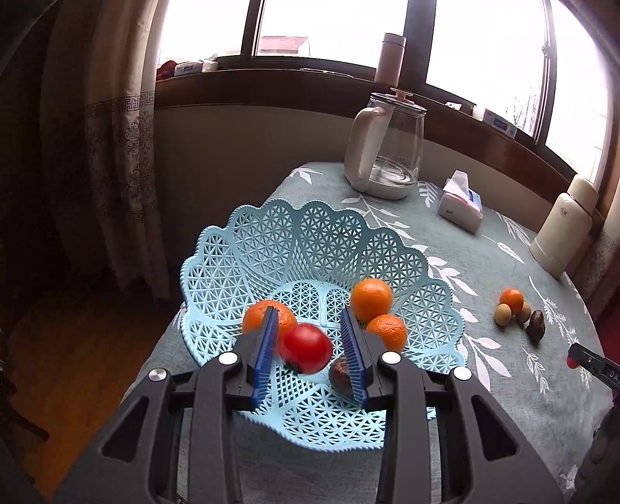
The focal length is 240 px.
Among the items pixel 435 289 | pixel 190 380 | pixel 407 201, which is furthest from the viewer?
pixel 407 201

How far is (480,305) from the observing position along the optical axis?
0.243 m

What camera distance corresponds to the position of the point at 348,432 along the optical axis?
10.6cm

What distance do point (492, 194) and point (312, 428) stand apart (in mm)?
762

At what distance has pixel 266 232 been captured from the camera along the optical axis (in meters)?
0.219

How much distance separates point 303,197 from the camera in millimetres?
347

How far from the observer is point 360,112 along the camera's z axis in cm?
31.5

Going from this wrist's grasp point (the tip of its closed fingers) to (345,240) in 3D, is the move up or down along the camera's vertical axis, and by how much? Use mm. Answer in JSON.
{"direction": "up", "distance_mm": 50}

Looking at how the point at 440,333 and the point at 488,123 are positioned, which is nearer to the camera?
the point at 440,333

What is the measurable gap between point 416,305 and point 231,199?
0.704m

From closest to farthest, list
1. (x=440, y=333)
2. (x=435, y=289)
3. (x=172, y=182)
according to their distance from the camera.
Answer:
(x=440, y=333), (x=435, y=289), (x=172, y=182)

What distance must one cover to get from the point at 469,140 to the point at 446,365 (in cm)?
62.7

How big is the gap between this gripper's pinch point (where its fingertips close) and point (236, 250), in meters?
0.094

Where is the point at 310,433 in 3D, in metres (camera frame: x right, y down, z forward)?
(0.001, 0.092, 0.098)

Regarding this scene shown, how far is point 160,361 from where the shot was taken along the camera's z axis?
0.472ft

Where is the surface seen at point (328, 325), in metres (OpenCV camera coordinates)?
(0.018, 0.060, 0.196)

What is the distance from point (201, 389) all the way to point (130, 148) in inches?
32.22

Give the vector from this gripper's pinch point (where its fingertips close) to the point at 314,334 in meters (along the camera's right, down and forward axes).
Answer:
(0.004, 0.011, 0.001)

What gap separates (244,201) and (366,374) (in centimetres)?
75.3

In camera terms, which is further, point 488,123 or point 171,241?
point 171,241

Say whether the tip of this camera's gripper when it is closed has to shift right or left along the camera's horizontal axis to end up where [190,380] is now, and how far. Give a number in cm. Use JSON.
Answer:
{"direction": "left", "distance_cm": 4.1}

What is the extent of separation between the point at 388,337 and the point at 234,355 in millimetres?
119

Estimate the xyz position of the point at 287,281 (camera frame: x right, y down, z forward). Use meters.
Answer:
(-0.019, 0.025, 0.225)

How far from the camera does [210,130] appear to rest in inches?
25.01

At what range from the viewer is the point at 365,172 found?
0.393 metres

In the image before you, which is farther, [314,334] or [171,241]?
[171,241]

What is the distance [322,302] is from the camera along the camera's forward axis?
0.703 ft
